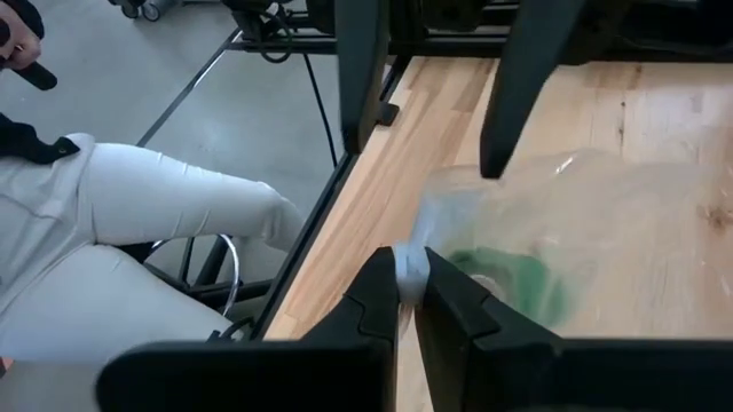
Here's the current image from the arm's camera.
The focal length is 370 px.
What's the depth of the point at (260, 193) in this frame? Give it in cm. 77.2
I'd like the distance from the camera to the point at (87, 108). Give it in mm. 2268
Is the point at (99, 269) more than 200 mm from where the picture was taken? yes
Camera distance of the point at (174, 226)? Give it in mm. 680
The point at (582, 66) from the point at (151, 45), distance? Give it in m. 2.815
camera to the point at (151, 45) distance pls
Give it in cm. 245.3
